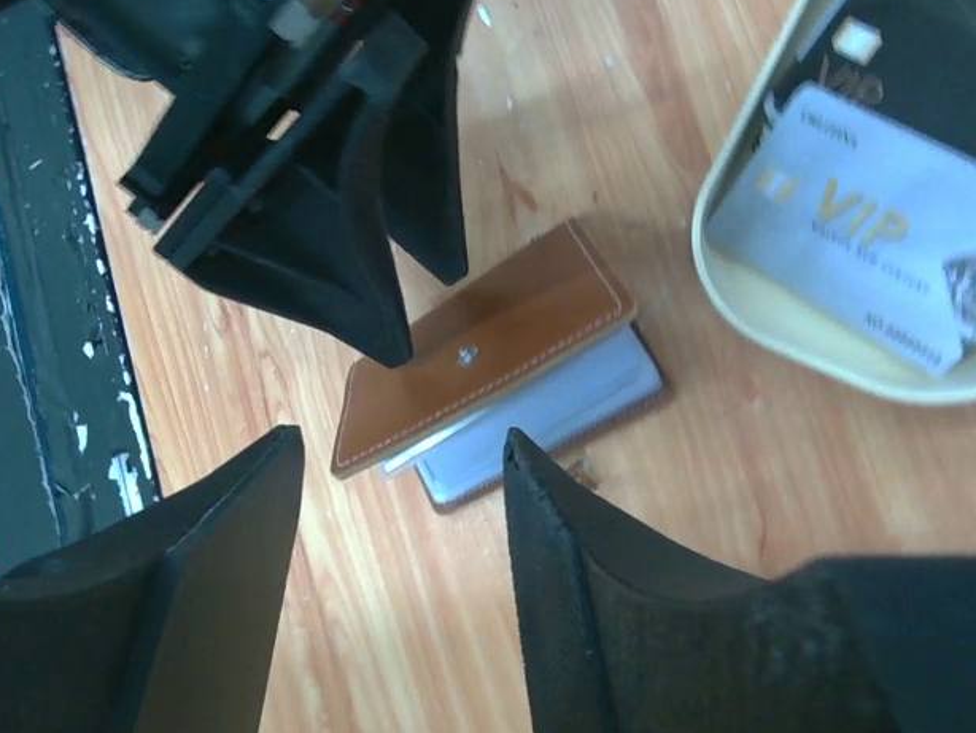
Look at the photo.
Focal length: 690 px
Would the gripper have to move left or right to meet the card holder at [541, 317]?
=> right
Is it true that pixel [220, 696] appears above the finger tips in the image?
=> no
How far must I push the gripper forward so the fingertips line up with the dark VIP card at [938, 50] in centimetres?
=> 11.6
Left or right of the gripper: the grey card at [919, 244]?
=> right
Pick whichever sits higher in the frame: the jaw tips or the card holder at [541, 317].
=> the card holder at [541, 317]
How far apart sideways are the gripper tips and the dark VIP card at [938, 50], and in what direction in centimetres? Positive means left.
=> -15.7
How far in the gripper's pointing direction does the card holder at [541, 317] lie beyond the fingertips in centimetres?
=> 6.2
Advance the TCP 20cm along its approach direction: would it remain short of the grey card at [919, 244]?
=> no
